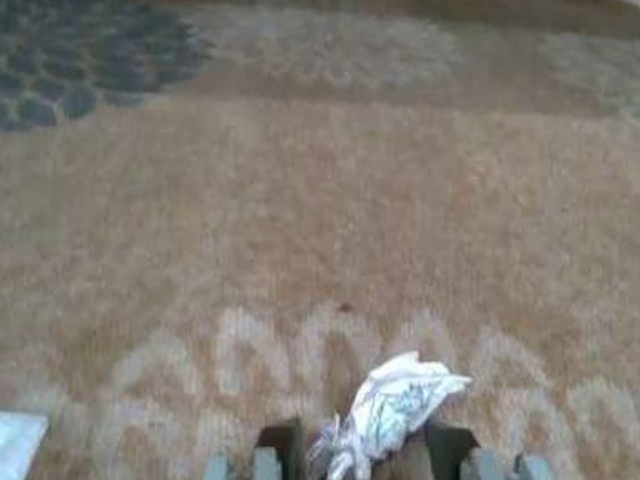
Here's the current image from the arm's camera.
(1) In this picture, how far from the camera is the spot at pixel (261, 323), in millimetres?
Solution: 262mm.
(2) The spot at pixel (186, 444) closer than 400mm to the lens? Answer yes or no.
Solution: Yes.
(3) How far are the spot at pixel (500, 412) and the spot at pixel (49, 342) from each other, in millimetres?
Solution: 201mm.
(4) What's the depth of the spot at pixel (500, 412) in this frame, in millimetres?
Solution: 230mm.
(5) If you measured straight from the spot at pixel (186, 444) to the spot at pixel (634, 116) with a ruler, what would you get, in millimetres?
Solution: 494mm.
